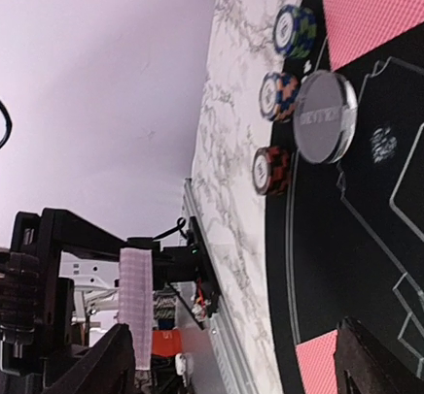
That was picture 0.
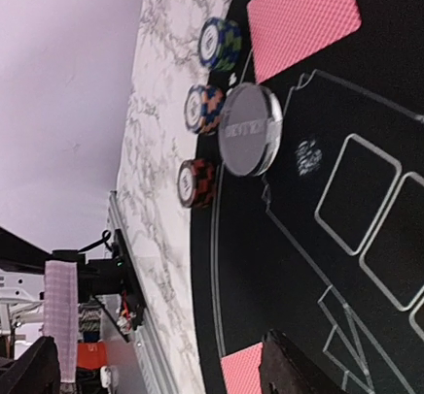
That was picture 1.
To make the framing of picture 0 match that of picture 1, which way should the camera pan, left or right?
right

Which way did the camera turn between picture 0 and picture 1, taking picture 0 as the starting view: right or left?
right

